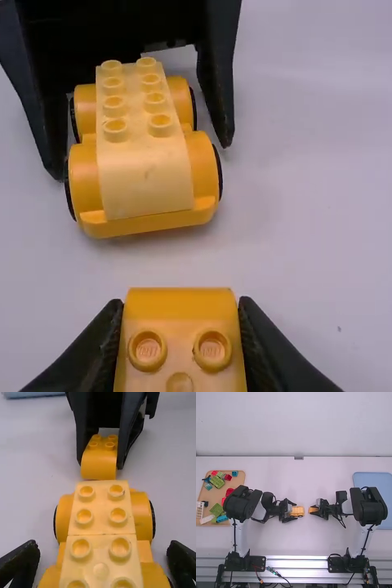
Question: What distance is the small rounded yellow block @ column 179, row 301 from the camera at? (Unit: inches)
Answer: From the lens, the small rounded yellow block @ column 179, row 301 is about 3.5 inches away.

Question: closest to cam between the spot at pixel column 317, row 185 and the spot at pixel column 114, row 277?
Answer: Comparing the spot at pixel column 317, row 185 and the spot at pixel column 114, row 277, the smaller distance from the camera belongs to the spot at pixel column 114, row 277.

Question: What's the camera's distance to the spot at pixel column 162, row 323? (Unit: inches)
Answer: From the lens, the spot at pixel column 162, row 323 is about 3.3 inches away.

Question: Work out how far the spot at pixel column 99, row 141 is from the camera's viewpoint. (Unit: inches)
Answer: The spot at pixel column 99, row 141 lies at roughly 5.0 inches from the camera.

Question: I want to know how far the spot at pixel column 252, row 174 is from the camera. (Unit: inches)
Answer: The camera is separated from the spot at pixel column 252, row 174 by 6.6 inches.

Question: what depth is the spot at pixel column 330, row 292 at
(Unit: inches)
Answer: In this image, the depth of the spot at pixel column 330, row 292 is roughly 4.9 inches.

